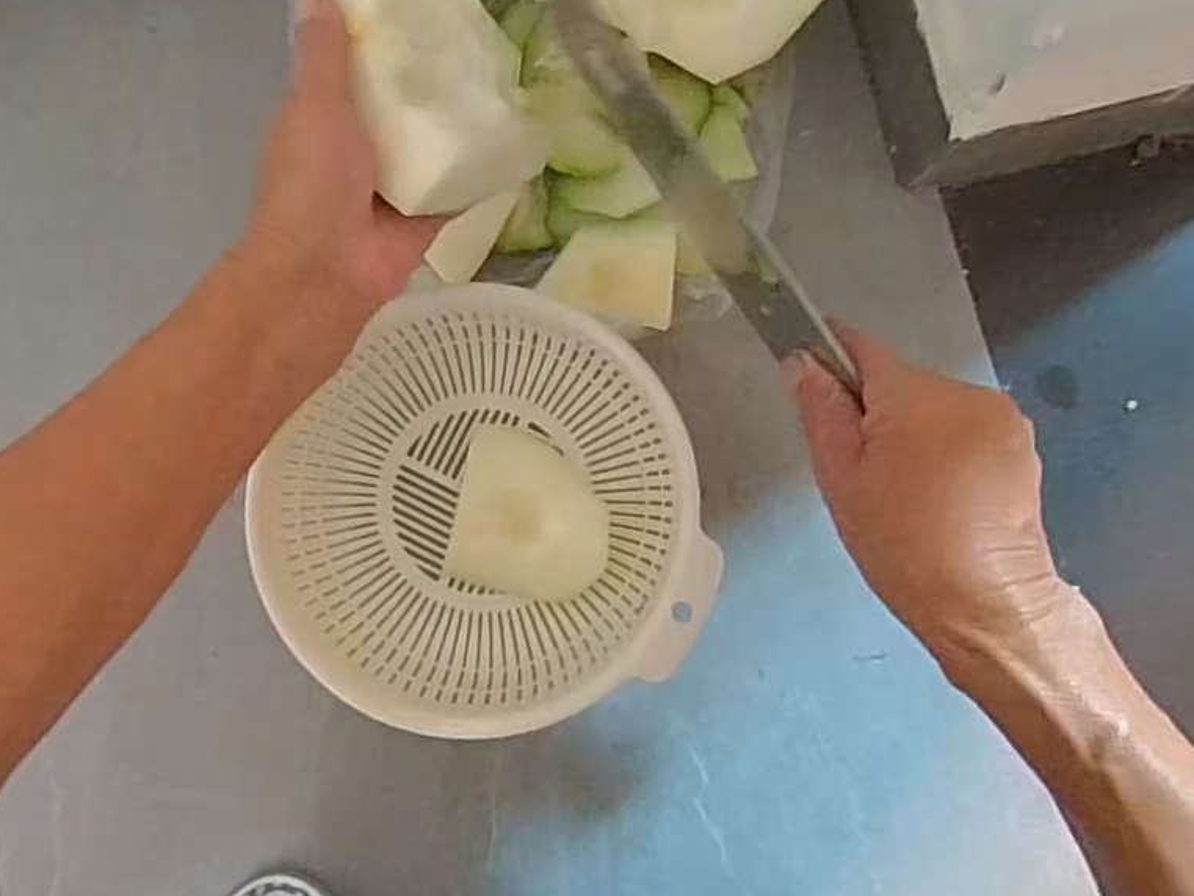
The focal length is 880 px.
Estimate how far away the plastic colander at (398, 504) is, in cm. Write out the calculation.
Endpoints: (246, 549), (720, 549)
Actual size ≈ 24.4 cm
Size in pixels = 720 - 246 = 474 px
Distance from the camera = focal length × actual size / size in pixels = 880 × 24.4 / 474 = 45.3 cm
